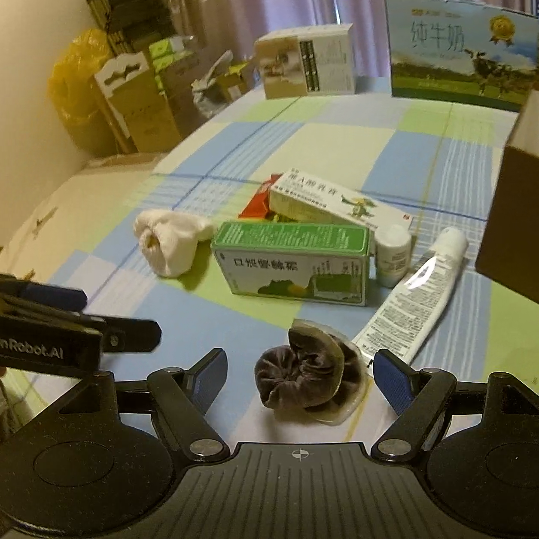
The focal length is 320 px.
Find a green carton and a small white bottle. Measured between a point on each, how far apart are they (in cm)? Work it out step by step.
Green carton: pixel (282, 260), depth ≈ 22.7 cm
Small white bottle: pixel (392, 239), depth ≈ 22.3 cm
Difference across the image ≈ 8.0 cm
Depth difference = 22.7 − 22.3 = 0.4 cm
Straight-line distance = √(difference across the image² + depth difference²) = √(8.0² + 0.4²) = 8.0 cm
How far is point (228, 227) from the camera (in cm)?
24.4
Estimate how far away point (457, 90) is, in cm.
45.6
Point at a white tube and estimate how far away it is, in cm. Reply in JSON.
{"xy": [402, 324], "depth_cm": 21.9}
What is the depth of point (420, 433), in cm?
6.2
